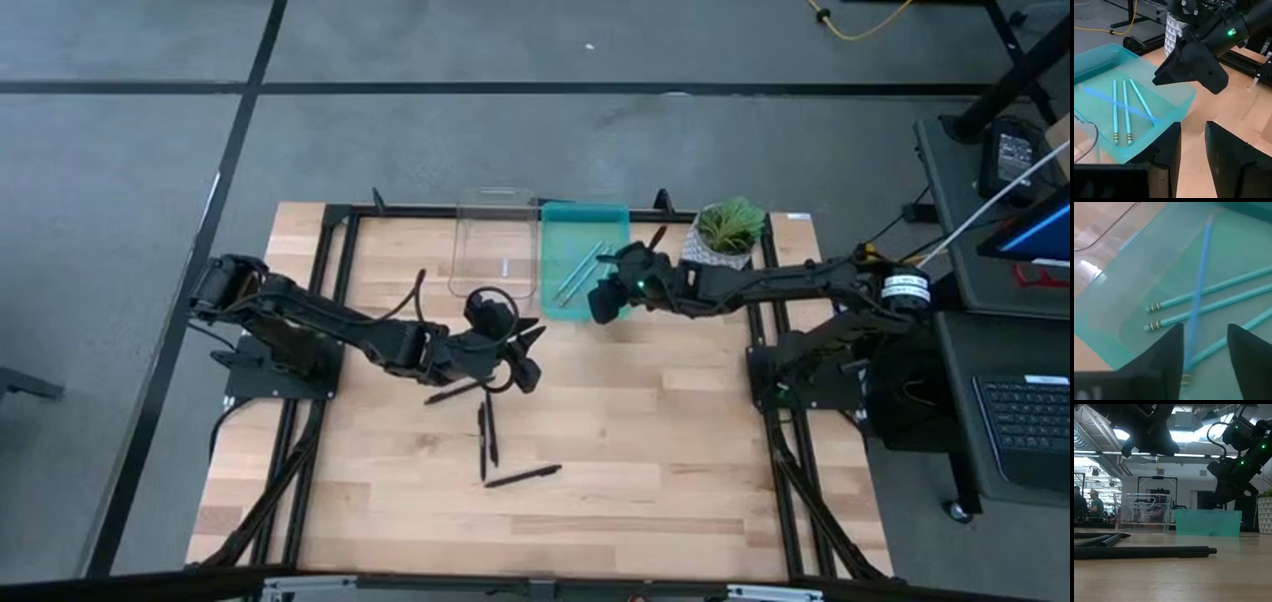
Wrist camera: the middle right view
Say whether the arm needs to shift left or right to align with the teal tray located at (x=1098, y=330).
left

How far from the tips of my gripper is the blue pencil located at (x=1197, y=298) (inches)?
4.7

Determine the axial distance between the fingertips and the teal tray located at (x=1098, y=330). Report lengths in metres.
0.109

